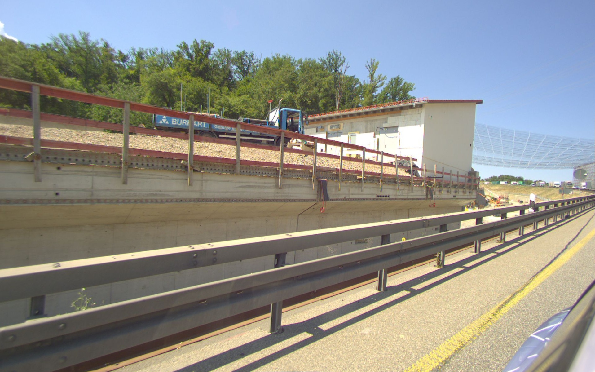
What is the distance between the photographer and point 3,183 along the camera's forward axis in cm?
611

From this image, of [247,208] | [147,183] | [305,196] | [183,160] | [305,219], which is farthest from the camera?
[305,219]

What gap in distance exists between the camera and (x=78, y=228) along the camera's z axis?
7895mm

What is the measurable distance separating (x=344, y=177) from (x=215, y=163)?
6.17 m

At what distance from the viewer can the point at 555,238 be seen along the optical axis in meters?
8.73

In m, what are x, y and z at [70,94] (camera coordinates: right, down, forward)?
(-4.87, -1.86, 6.74)

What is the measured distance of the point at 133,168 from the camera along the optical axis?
768 cm

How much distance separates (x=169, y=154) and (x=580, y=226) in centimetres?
1447

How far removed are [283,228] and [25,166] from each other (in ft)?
27.2

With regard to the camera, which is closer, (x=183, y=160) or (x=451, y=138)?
(x=183, y=160)

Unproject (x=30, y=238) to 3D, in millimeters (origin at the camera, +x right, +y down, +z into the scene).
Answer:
(-6189, 1279, 7237)

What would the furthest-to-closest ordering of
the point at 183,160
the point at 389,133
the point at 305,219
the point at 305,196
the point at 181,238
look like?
1. the point at 389,133
2. the point at 305,219
3. the point at 305,196
4. the point at 181,238
5. the point at 183,160

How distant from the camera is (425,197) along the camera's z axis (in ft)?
61.5

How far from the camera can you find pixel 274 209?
37.9 feet

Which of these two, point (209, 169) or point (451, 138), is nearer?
point (209, 169)

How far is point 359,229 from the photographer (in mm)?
16036

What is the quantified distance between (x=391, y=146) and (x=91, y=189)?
18.5 m

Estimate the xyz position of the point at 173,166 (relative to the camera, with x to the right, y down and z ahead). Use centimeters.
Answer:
(-325, -40, 830)

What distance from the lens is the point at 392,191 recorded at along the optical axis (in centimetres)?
1604

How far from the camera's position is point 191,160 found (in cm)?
849

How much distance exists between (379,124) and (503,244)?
604 inches

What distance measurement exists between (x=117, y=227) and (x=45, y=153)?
2.66 meters

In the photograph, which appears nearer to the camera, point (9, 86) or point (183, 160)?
point (9, 86)
